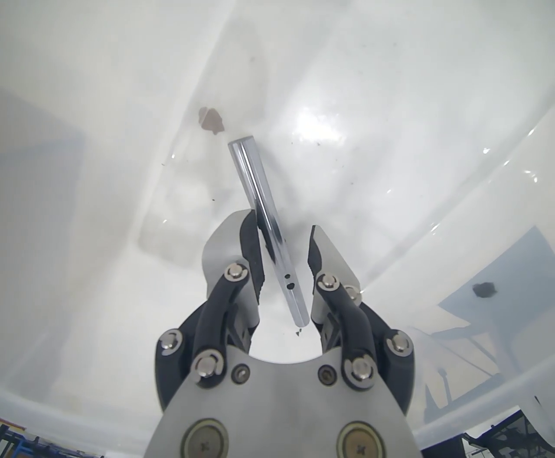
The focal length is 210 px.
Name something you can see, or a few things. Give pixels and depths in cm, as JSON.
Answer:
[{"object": "small brown fleck", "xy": [211, 121], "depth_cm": 10.5}]

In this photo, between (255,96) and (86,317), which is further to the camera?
(86,317)

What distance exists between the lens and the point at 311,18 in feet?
0.28

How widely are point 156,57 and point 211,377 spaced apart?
130mm

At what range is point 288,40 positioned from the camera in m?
0.09

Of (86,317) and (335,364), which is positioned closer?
(335,364)

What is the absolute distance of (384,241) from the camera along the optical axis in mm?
146

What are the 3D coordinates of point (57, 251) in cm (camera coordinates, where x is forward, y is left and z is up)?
(13.8, 15.2, -1.5)

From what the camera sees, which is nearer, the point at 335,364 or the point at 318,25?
the point at 335,364

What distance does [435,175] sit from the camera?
124 mm

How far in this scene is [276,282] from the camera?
16.3 centimetres

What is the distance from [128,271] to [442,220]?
8.99 inches

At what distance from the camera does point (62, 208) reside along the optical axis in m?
0.12

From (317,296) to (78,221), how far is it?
15.4 cm

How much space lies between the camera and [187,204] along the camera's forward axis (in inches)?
4.96

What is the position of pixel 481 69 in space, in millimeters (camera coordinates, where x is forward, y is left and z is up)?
(95, -110, 84)

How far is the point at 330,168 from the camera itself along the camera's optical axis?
119 millimetres

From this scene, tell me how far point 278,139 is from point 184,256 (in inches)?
3.92
